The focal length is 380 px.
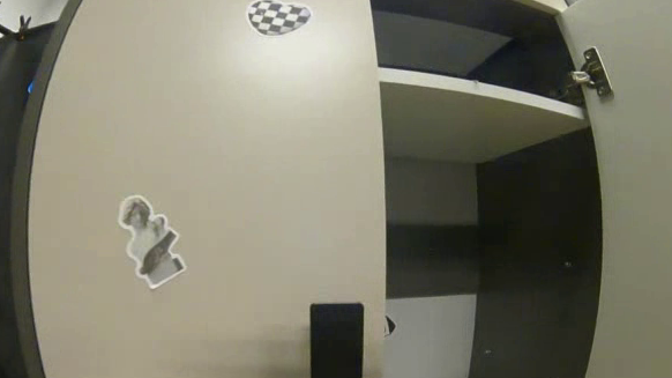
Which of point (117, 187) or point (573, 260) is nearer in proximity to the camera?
point (117, 187)

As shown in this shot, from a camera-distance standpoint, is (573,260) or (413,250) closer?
(573,260)

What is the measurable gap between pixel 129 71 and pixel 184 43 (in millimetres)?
41

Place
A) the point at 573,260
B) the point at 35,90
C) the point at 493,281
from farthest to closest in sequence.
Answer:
1. the point at 493,281
2. the point at 573,260
3. the point at 35,90

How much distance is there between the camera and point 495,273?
454mm

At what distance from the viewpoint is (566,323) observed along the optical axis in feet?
0.99

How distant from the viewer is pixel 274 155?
214 mm

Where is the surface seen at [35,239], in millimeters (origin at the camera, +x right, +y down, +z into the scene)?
(-185, 24, 171)

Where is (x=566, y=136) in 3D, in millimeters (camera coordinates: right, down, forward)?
(241, -76, 336)

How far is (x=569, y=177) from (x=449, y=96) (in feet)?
0.54

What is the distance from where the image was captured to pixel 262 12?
235mm

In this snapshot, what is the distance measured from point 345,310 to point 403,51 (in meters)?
0.43

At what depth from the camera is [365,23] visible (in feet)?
0.82

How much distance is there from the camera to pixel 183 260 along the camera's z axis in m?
0.19

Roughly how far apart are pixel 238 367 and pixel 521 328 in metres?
0.35

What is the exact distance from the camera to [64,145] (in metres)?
0.19

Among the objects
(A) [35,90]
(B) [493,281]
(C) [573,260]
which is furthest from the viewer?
(B) [493,281]

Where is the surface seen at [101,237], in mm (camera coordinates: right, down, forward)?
(-136, 25, 182)

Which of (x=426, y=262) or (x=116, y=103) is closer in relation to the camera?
(x=116, y=103)

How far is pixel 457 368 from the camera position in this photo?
468mm

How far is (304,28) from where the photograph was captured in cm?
23.8

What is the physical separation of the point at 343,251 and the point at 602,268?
245mm

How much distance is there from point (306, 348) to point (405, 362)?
0.33m
